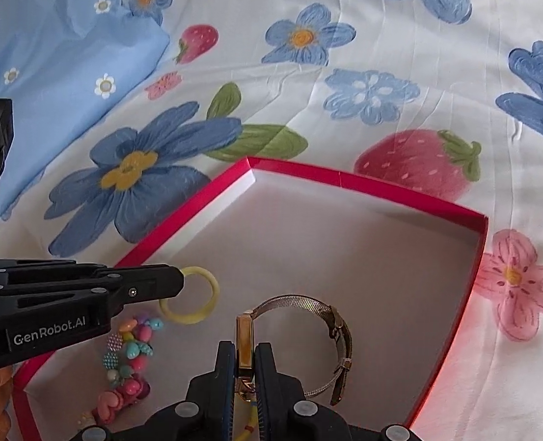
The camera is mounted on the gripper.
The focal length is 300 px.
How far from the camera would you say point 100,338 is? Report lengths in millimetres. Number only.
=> 187
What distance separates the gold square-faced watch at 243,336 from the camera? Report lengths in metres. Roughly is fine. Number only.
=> 0.12
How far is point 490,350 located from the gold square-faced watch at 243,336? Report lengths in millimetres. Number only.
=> 138
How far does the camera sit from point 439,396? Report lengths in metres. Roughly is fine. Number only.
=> 0.12
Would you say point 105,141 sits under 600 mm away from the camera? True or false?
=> true
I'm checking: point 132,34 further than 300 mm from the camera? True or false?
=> true
